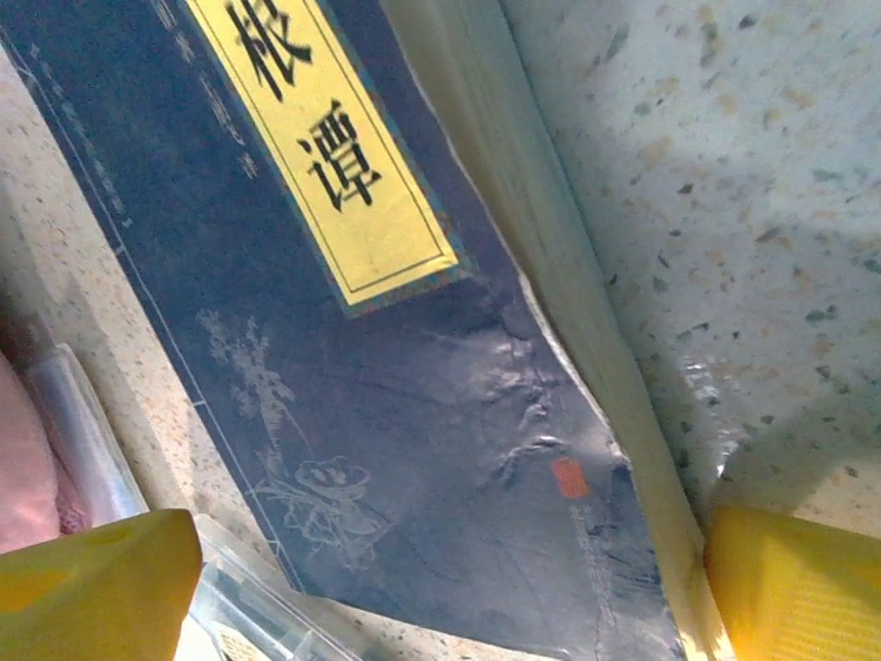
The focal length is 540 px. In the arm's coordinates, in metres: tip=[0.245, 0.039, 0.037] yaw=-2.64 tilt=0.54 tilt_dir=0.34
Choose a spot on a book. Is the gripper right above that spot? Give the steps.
Book: at (415, 384)
Where the gripper would land: (485, 493)
Error right in the image ≈ -0.015 m
Error up in the image ≈ 0.020 m
Image right, in the arm's axes = (cos(yaw), sin(yaw)) = (cos(-2.64), sin(-2.64)) = (-0.877, -0.481)
Image up, in the arm's axes = (-sin(yaw), cos(yaw)) = (0.481, -0.877)
Move = error right × image right + error up × image up = -0.015 × (-0.877, -0.481) + 0.020 × (0.481, -0.877) = (0.023, -0.010) m
New position = tip + move = (0.245, 0.039) + (0.023, -0.010) = (0.268, 0.029) m
Distance to move = √(0.023² + (-0.010)²) = 0.025 m
Lined up (within 0.02 m)? 0.025 ≥ 0.02, so no
